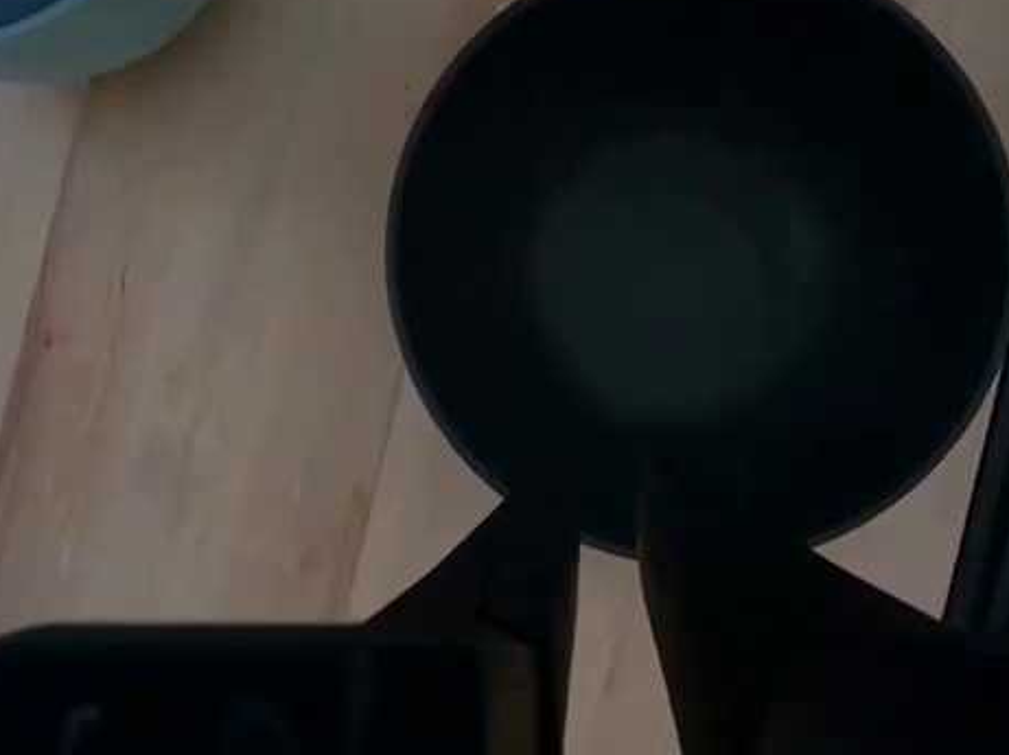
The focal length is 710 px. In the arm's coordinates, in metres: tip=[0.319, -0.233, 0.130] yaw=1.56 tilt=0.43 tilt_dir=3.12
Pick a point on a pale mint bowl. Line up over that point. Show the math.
Pale mint bowl: pixel (130, 9)
Spot straight below the gripper: (578, 457)
Gap right in the image ≈ -0.125 m
Gap up in the image ≈ 0.126 m
Image right, in the arm's axes = (cos(yaw), sin(yaw)) = (cos(1.56), sin(1.56)) = (0.011, 1.000)
Image up, in the arm's axes = (-sin(yaw), cos(yaw)) = (-1.000, 0.011)
Move = gap right × image right + gap up × image up = -0.125 × (0.011, 1.000) + 0.126 × (-1.000, 0.011) = (-0.127, -0.124) m
Goal = tip + move = (0.319, -0.233) + (-0.127, -0.124) = (0.192, -0.357) m
Length of the move = √((-0.127)² + (-0.124)²) = 0.177 m
Lined up before the move (within 0.02 m)? 0.177 ≥ 0.02, so no
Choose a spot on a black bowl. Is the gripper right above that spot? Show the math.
Black bowl: pixel (703, 211)
Spot straight below the gripper: (578, 457)
Gap right in the image ≈ 0.041 m
Gap up in the image ≈ 0.081 m
Image right, in the arm's axes = (cos(yaw), sin(yaw)) = (cos(1.56), sin(1.56)) = (0.011, 1.000)
Image up, in the arm's axes = (-sin(yaw), cos(yaw)) = (-1.000, 0.011)
Move = gap right × image right + gap up × image up = 0.041 × (0.011, 1.000) + 0.081 × (-1.000, 0.011) = (-0.081, 0.042) m
Goal = tip + move = (0.319, -0.233) + (-0.081, 0.042) = (0.238, -0.191) m
Length of the move = √((-0.081)² + 0.042²) = 0.091 m
Lined up (within 0.02 m)? 0.091 ≥ 0.02, so no
